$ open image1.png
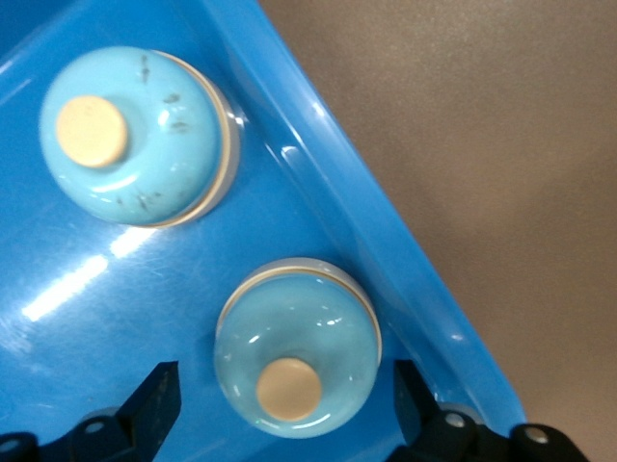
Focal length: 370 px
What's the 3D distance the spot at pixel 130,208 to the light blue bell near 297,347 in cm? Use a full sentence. In the real scene, the spot at pixel 130,208 and the light blue bell near 297,347 are separated by 6.6cm, point to point.
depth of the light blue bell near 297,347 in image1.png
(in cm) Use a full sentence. From the lens, the light blue bell near 297,347 in image1.png is about 11.0cm away.
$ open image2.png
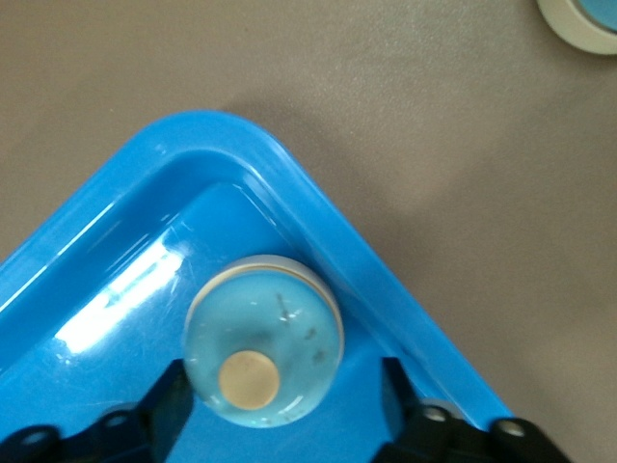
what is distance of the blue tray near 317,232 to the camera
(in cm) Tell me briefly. The blue tray near 317,232 is at a depth of 12.4cm.
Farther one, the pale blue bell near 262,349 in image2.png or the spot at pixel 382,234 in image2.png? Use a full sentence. Ranking the pale blue bell near 262,349 in image2.png and the spot at pixel 382,234 in image2.png by depth, the farther comes out as the spot at pixel 382,234 in image2.png.
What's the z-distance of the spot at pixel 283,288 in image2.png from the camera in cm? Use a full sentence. The image puts the spot at pixel 283,288 in image2.png at a depth of 12.7cm.
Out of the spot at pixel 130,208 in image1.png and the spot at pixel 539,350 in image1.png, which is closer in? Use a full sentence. Of the spot at pixel 130,208 in image1.png and the spot at pixel 539,350 in image1.png, the one in front from the camera's view is the spot at pixel 130,208 in image1.png.
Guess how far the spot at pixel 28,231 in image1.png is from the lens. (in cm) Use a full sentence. Along the camera's viewing axis, the spot at pixel 28,231 in image1.png is 15.4cm out.
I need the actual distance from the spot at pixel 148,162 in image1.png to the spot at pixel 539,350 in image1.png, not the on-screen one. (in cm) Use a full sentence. Going straight from the spot at pixel 148,162 in image1.png to the spot at pixel 539,350 in image1.png covers 16.3cm.
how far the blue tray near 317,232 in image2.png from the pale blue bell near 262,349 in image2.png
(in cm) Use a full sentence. The distance separating the blue tray near 317,232 in image2.png and the pale blue bell near 262,349 in image2.png is roughly 4.2cm.
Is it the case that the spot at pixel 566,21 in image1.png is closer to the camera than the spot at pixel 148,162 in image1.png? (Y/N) N
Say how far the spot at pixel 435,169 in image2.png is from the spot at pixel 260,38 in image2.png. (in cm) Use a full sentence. Between the spot at pixel 435,169 in image2.png and the spot at pixel 260,38 in image2.png, the distance is 8.8cm.
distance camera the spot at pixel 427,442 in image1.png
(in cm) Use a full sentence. The depth of the spot at pixel 427,442 in image1.png is 9.3cm.
